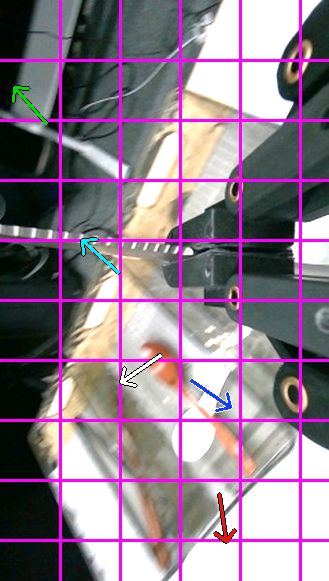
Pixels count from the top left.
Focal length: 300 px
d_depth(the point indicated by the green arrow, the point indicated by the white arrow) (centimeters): 78.5
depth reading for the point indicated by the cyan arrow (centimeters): 8.5
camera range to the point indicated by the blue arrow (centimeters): 32.4
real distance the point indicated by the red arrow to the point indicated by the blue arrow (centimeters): 15.4
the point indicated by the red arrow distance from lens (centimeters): 33.1
